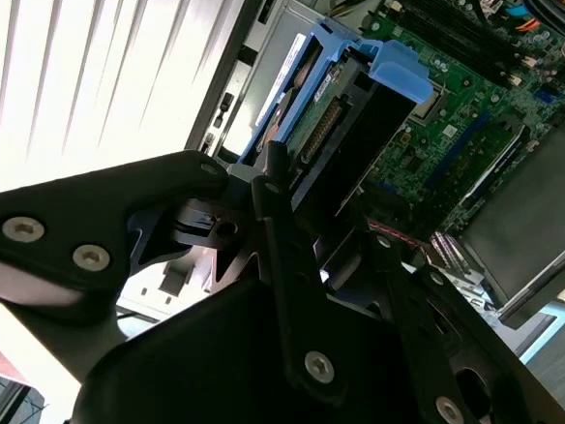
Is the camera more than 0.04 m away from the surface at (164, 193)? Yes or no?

Yes

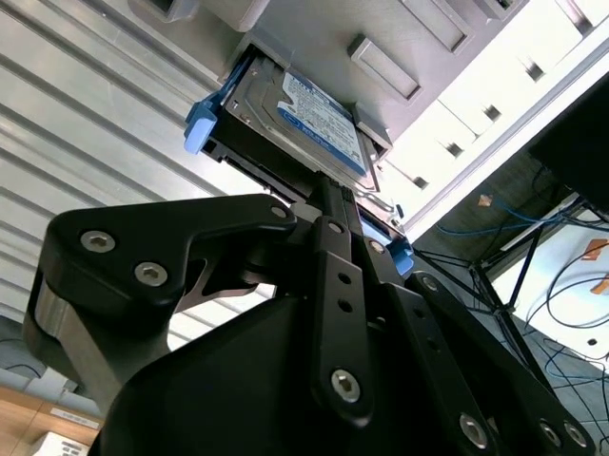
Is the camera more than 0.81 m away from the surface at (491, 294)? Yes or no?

Yes

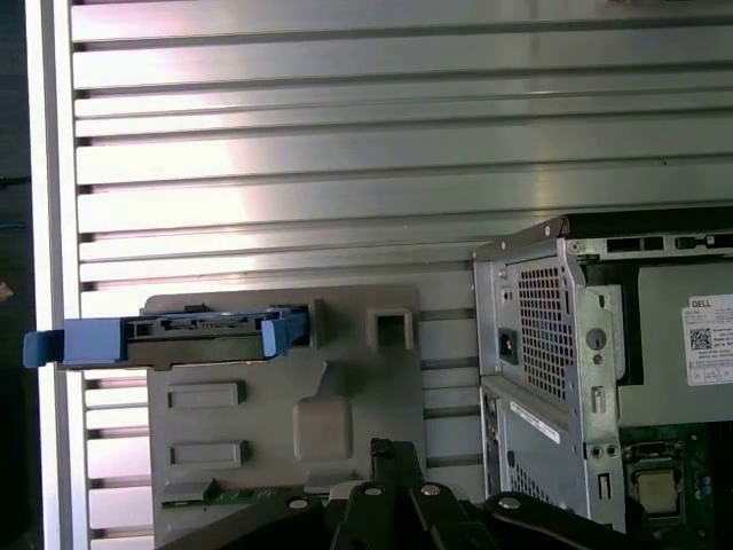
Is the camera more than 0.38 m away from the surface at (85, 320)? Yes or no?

No

